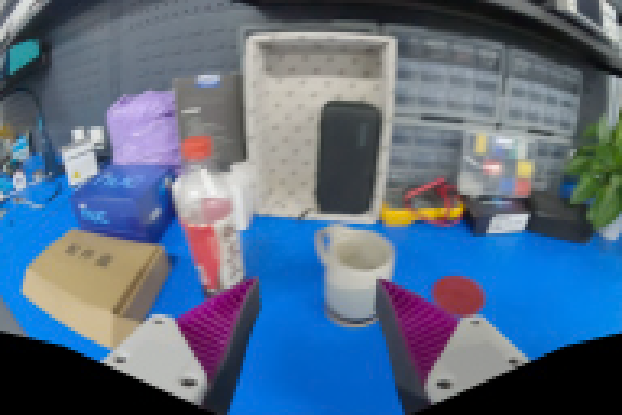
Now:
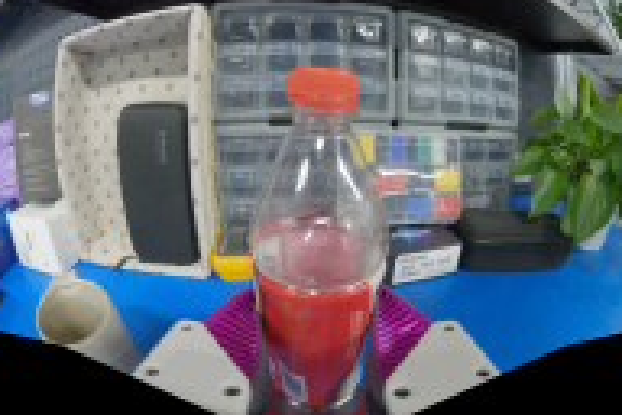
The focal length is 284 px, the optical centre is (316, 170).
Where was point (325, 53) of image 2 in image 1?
[460, 74]
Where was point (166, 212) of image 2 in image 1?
[355, 178]
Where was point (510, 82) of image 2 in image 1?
[572, 103]
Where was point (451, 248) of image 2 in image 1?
[523, 215]
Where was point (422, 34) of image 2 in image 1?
[522, 64]
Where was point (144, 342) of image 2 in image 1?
hidden
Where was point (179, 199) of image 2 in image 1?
[367, 170]
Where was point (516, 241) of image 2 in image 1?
[560, 218]
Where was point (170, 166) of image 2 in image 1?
[365, 149]
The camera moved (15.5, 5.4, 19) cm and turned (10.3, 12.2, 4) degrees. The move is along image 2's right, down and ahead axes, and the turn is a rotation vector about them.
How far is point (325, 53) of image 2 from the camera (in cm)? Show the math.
Same point in image 1: (460, 74)
Lens distortion: too large to triangulate
Depth: about 38.8 cm
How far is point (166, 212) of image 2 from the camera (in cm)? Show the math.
Same point in image 1: (355, 178)
Lens distortion: too large to triangulate
Depth: about 32.0 cm
